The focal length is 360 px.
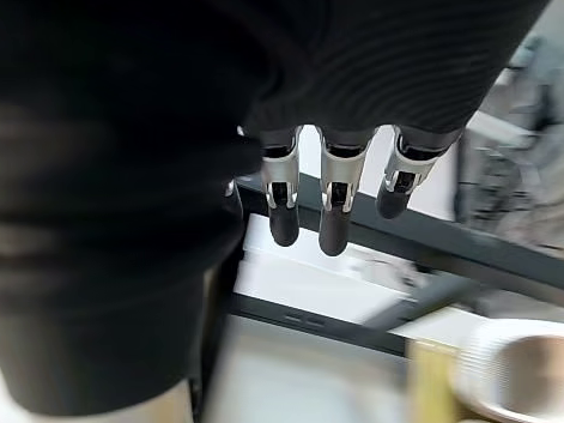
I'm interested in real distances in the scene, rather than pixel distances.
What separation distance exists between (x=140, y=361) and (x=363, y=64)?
6.4 centimetres

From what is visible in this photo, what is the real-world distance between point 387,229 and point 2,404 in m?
0.45

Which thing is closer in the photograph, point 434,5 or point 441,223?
point 434,5

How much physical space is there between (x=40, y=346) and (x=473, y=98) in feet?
0.29

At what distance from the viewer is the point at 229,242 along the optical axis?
0.07 m

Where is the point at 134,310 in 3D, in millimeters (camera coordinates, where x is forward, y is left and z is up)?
(64, 26, -18)

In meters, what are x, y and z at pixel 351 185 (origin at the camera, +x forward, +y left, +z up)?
(0.140, -0.027, 0.010)

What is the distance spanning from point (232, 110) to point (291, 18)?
0.01 meters

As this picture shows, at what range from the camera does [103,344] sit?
64mm

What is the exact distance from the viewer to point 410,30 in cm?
4.7

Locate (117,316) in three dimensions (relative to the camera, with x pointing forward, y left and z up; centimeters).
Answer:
(6.3, 2.9, -1.8)

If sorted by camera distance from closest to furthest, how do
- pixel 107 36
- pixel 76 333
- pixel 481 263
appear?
1. pixel 107 36
2. pixel 76 333
3. pixel 481 263

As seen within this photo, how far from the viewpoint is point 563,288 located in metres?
0.23

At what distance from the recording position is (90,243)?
2.12 inches

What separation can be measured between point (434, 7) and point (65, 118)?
0.145 ft

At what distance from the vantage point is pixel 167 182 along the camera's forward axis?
0.05 meters

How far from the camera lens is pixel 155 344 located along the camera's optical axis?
0.07 m

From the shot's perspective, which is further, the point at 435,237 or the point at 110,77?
the point at 435,237

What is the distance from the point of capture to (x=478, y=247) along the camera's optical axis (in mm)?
246

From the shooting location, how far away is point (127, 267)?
0.06m

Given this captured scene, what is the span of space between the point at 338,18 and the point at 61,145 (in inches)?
1.41

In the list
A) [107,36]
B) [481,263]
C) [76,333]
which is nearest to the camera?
[107,36]
